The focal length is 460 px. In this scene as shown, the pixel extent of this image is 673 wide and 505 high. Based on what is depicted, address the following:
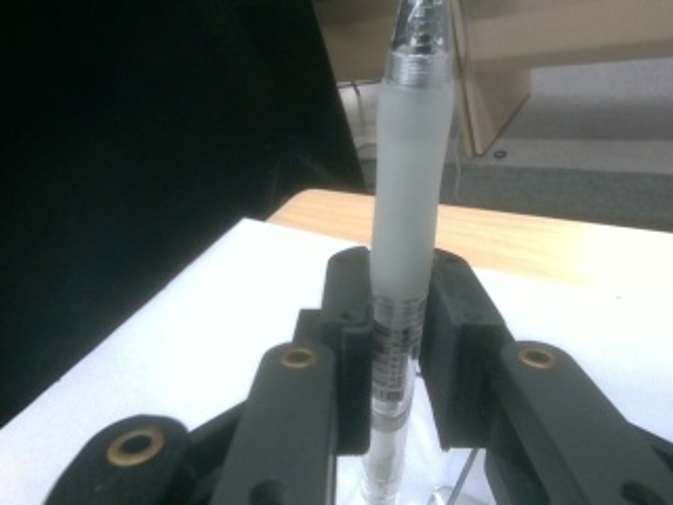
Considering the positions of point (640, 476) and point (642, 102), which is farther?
point (642, 102)

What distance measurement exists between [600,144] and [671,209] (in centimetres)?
43.0

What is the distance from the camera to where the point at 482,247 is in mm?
403

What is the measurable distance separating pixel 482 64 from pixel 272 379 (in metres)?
1.68

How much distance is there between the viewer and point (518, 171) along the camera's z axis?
63.33 inches

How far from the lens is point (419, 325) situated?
0.279ft

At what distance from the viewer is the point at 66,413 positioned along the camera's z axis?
0.38 metres

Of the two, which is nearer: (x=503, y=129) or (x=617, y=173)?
(x=617, y=173)

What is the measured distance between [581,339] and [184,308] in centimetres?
34.2

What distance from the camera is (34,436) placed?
372 millimetres

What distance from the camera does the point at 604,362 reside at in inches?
10.38

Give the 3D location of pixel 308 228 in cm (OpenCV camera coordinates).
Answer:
(-3.1, -2.7, 52.0)

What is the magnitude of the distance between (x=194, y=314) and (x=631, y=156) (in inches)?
62.19

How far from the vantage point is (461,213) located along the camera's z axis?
451 mm

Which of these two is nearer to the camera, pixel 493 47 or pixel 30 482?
pixel 30 482

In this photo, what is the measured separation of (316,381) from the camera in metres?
0.07

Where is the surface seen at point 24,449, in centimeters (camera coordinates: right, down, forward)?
(-24.5, 15.5, 36.4)

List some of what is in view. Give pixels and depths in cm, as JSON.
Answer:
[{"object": "frosted translucent pen", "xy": [409, 190], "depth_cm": 7.2}]
